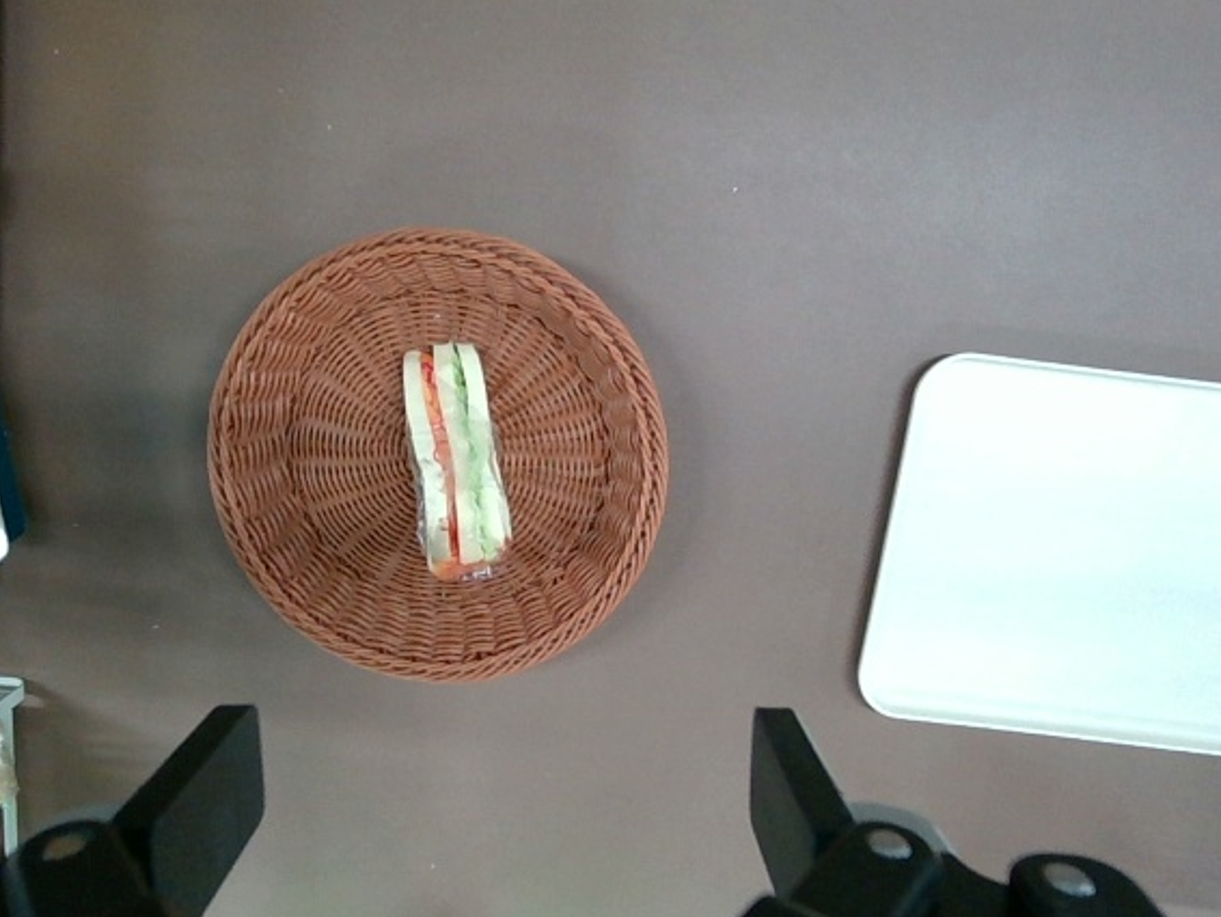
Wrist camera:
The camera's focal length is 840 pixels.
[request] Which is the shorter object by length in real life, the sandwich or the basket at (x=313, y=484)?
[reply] the sandwich
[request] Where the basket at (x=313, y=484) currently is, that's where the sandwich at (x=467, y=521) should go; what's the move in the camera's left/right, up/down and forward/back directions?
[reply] 120 mm left, then 16 mm up, then 107 mm forward
